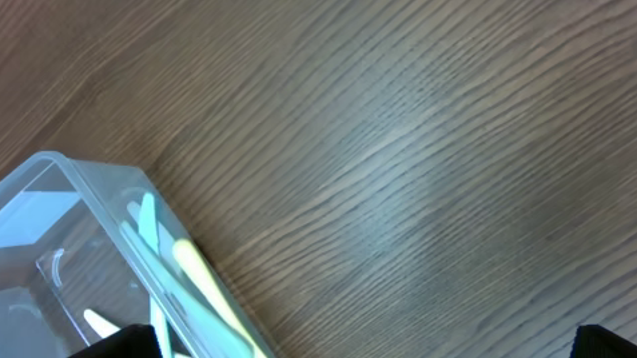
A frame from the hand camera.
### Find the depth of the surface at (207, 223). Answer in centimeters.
The camera is 40.8 centimetres from the surface at (207, 223).

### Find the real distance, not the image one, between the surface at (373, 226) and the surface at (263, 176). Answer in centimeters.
I'd say 10.7 centimetres.

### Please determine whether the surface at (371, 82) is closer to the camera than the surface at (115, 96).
Yep.

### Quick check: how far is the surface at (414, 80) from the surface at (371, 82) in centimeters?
I'd say 3.5 centimetres.

